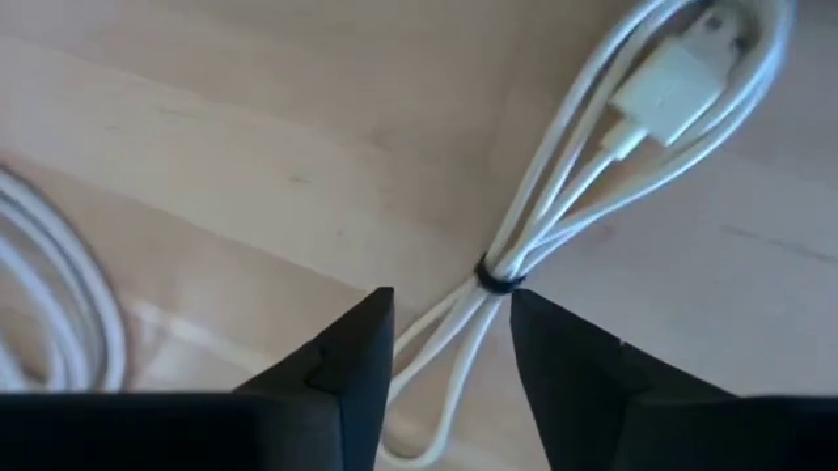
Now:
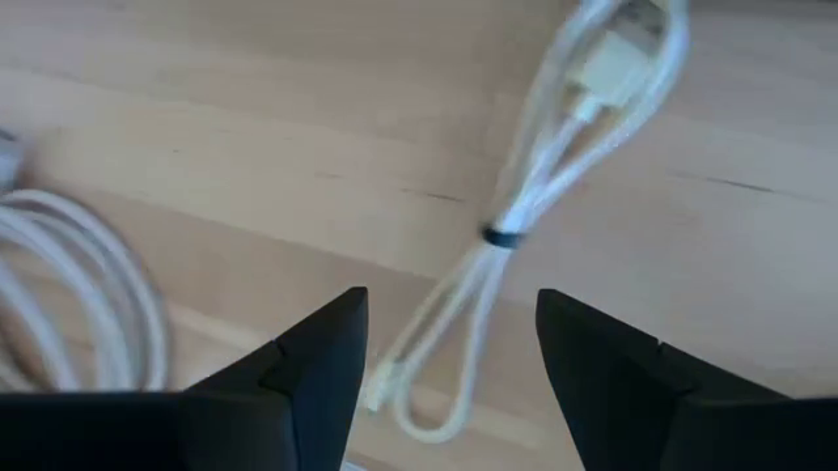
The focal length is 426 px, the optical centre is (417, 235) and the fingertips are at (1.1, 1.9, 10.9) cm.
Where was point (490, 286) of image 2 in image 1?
[479, 328]
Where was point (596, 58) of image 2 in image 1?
[650, 76]
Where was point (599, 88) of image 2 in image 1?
[646, 115]
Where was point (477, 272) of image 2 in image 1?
[467, 313]
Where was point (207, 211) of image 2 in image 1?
[158, 202]
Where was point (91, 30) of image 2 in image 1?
out of view
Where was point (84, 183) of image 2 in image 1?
[18, 153]
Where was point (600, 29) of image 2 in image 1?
[662, 35]
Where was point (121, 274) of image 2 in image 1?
[67, 258]
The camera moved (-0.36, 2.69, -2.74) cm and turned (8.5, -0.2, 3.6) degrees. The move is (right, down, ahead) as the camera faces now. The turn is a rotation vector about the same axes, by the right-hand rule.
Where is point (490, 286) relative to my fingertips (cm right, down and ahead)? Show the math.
Match in image 1: (479, 328)
Lens distortion: small
Corrected for the turn = (479, 328) rotated by (-8.5, 0.2, -3.6) degrees = (491, 393)
Disparity in y = 393 - 286 = 107 px
Pixels from centre = 393 - 235 = 158 px
Depth = (focal length * move down - pixels from centre * move ahead) / disparity = (426 * 2.69 - 158 * (-2.74)) / 107 = (1145.94 - (-432.92)) / 107 = 1578.86 / 107 = 14.8 cm
Right of the camera = (x - centre x) * depth / focal length = (490 - 417) * 14.8 / 426 = 2.5 cm
Down from the camera = (y - centre y) * depth / focal length = (286 - 235) * 14.8 / 426 = 1.8 cm
Offset = (right, down, depth) - fingertips = (2.5, 1.8, 14.8) - (1.1, 1.9, 10.9) = (1.4, -0.1, 3.9) cm
Between the fingers? no
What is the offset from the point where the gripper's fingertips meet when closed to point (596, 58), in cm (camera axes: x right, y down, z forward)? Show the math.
Match in image 1: (650, 76)
Lens distortion: small
Corrected for the turn = (650, 76) rotated by (-8.5, 0.2, -3.6) degrees = (633, 131)
Disparity in y = 131 - 58 = 73 px
Pixels from centre = 131 - 235 = -104 px
Depth = (focal length * move down - pixels from centre * move ahead) / disparity = (426 * 2.69 - (-104) * (-2.74)) / 73 = (1145.94 - 284.96) / 73 = 860.98 / 73 = 11.8 cm
Right of the camera = (x - centre x) * depth / focal length = (596 - 417) * 11.8 / 426 = 5.0 cm
Down from the camera = (y - centre y) * depth / focal length = (58 - 235) * 11.8 / 426 = -4.9 cm
Offset = (right, down, depth) - fingertips = (5.0, -4.9, 11.8) - (1.1, 1.9, 10.9) = (3.9, -6.8, 0.9) cm
Between the fingers? no
